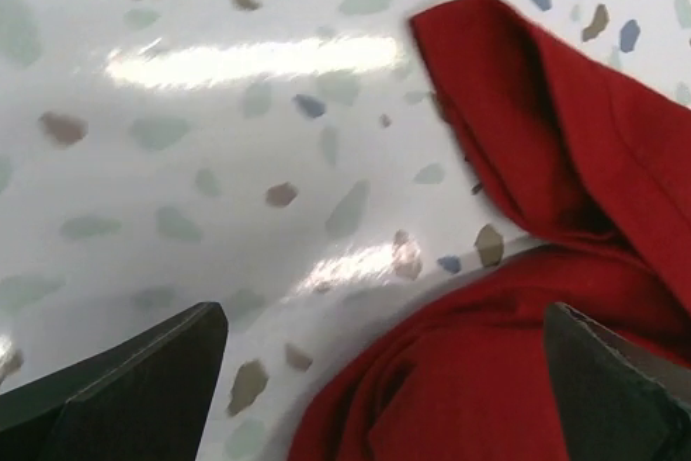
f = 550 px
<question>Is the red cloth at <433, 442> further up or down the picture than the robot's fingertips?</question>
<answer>down</answer>
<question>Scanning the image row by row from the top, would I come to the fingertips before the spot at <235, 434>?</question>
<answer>yes</answer>
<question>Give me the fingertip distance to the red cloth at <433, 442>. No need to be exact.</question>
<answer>approx. 57 mm</answer>
